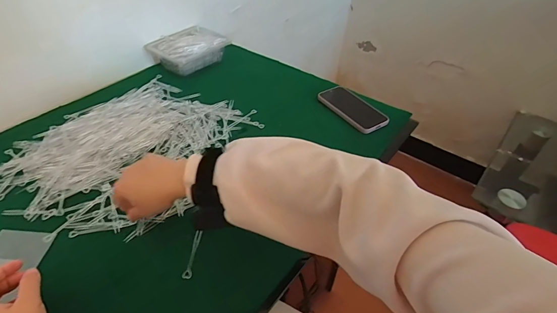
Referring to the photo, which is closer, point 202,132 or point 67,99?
point 202,132

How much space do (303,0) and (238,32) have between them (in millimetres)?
339

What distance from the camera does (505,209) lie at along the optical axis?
1002 millimetres

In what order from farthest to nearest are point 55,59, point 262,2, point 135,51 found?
point 262,2
point 135,51
point 55,59

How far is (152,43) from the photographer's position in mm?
816

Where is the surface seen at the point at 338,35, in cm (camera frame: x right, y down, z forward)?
(28.2, -57.1, 161.2)

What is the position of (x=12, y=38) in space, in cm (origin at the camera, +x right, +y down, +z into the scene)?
(-52.8, -23.4, 67.8)

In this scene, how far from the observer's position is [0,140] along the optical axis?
0.645 m

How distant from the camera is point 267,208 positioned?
15.32 inches

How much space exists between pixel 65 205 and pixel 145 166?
188 mm

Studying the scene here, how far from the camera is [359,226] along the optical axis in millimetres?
327

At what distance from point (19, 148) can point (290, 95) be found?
0.537m

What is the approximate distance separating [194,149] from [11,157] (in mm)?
308

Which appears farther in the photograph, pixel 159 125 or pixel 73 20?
pixel 73 20

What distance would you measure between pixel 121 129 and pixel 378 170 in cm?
48.9

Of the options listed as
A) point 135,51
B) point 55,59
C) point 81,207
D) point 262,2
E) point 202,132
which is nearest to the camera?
point 81,207

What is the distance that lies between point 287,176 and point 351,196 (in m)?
0.073

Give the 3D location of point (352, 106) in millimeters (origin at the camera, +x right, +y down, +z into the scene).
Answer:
(159, -107, 732)

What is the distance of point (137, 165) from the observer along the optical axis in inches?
17.46

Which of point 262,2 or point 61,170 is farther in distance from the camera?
point 262,2

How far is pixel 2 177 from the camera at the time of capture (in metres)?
0.554

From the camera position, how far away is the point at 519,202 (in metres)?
0.986

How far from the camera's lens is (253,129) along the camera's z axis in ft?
2.264
